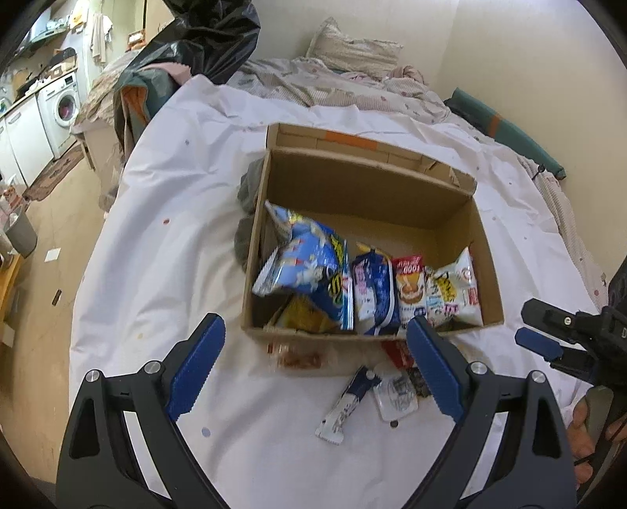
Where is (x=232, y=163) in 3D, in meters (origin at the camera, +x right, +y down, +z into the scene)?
(-0.157, -0.168, 0.421)

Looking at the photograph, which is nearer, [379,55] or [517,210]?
[517,210]

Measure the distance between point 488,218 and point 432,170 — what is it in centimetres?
19.1

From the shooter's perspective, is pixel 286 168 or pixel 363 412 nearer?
pixel 363 412

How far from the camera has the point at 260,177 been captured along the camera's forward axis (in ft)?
1.082

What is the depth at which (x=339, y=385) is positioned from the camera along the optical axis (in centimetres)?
22.3

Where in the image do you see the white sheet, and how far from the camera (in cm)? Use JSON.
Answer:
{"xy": [164, 243], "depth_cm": 28.4}

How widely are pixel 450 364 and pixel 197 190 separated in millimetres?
403

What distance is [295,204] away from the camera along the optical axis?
0.317 metres

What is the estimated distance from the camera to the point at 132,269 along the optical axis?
251mm

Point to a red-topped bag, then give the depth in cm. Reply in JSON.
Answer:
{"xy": [410, 289], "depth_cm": 26.2}

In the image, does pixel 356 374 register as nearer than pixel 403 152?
Yes

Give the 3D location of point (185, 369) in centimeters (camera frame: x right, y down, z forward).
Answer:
(-4.6, 4.2, 6.9)

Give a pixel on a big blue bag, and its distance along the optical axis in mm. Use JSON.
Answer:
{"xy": [313, 269], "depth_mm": 189}

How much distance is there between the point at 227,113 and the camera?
0.479 m

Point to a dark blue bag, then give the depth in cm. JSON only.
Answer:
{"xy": [372, 294], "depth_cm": 24.3}

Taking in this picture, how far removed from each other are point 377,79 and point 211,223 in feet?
4.607

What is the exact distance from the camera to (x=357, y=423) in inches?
7.84

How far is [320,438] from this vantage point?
0.605ft

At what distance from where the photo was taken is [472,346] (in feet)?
0.881

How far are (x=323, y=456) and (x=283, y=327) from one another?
14.2cm

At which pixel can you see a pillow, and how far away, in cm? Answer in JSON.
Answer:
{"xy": [352, 51], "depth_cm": 105.2}

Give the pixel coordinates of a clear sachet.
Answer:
[396,396]
